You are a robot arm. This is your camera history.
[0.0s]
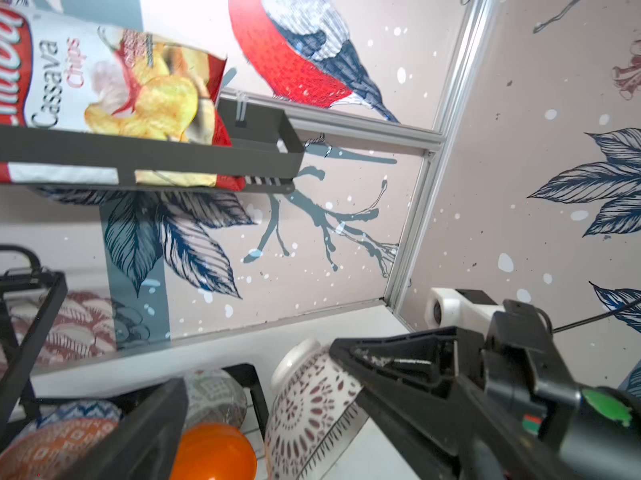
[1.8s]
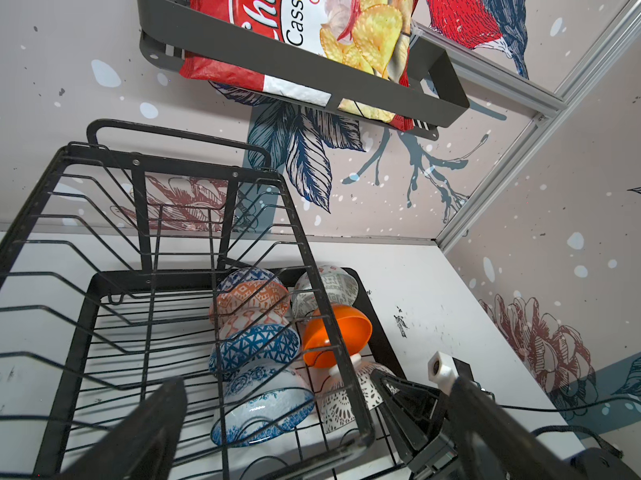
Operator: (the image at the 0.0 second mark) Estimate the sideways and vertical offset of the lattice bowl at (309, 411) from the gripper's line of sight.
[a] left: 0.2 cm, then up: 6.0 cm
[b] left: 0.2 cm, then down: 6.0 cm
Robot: [b]
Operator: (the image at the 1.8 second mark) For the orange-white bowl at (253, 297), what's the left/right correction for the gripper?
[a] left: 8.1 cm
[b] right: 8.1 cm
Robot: [a]
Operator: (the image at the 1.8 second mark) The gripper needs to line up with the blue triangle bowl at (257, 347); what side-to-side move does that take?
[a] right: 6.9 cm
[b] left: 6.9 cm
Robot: [b]
